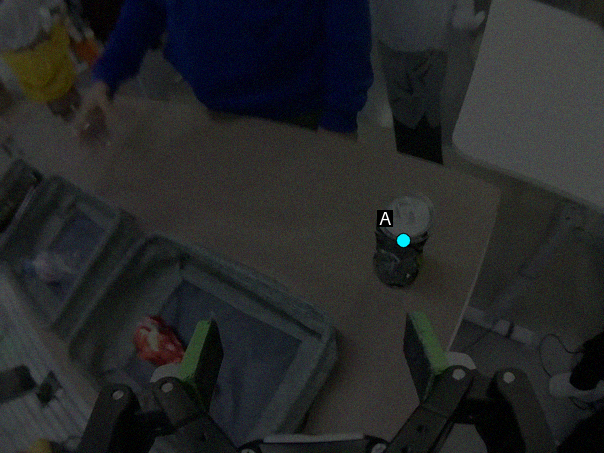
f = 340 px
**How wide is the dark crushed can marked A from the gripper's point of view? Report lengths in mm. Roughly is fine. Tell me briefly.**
50 mm wide.

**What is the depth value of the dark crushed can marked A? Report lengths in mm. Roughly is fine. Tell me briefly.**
312 mm or so.

